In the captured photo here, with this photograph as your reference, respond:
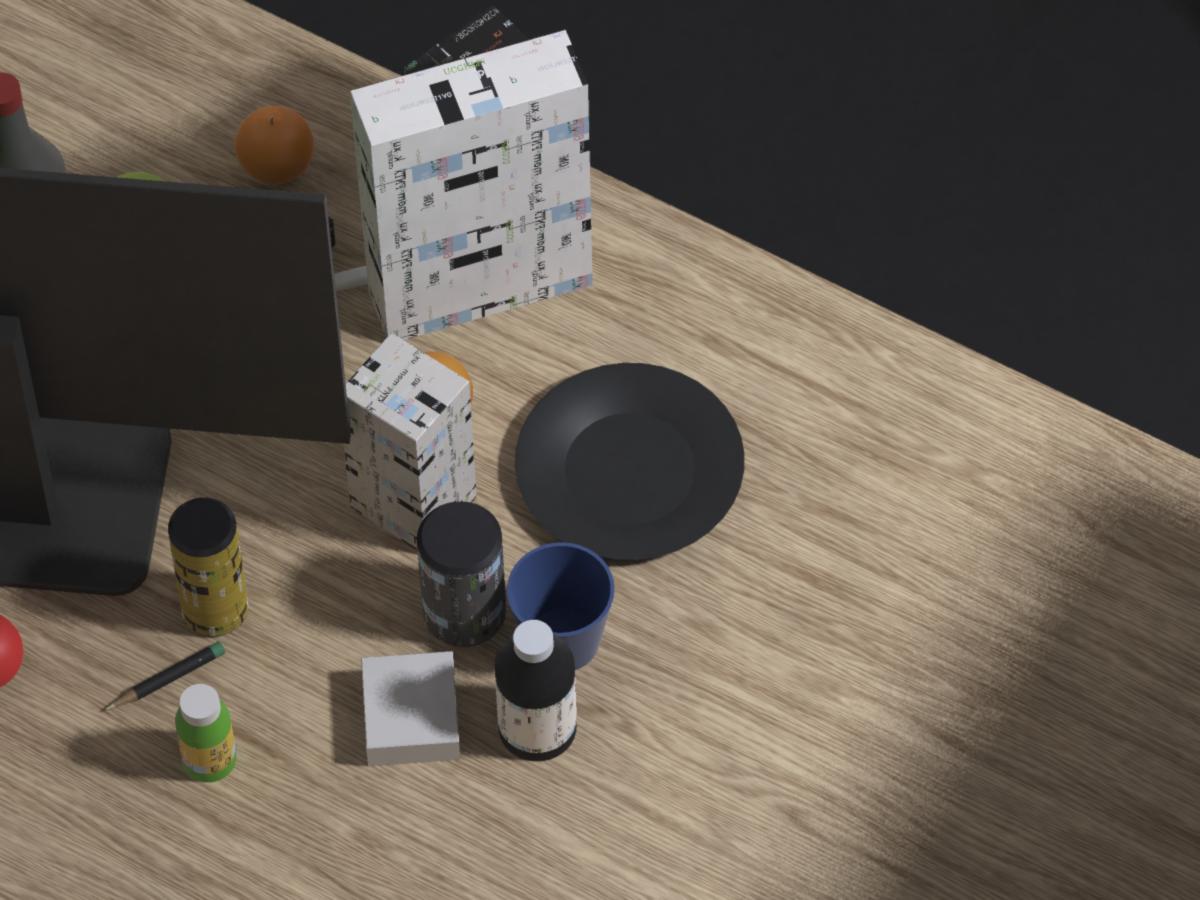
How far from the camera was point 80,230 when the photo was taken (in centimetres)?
365.1

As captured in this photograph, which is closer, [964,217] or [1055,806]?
[1055,806]

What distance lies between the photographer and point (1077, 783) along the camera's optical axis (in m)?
3.860

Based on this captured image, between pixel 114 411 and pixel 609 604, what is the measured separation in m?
0.412

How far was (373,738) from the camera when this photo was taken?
3.853 metres

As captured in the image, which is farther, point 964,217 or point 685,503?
point 964,217

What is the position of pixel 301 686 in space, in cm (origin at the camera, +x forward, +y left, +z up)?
(391.2, 23.4, -18.6)

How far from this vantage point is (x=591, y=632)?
3.855 meters

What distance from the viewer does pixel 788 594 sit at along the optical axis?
395.0cm

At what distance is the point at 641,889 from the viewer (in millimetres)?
3817

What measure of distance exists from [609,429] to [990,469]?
30.9 centimetres

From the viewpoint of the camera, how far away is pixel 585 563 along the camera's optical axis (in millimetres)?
3890

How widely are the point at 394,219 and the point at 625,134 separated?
50.60 inches

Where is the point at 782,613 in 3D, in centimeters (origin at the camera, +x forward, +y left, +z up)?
(394.1, -14.4, -12.9)

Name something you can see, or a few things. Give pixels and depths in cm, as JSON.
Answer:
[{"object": "marker", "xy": [171, 674], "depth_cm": 390.7}, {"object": "box", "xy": [410, 708], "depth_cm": 386.6}]

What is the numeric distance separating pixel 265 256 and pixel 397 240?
0.309m

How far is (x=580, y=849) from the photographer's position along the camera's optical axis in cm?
383.6
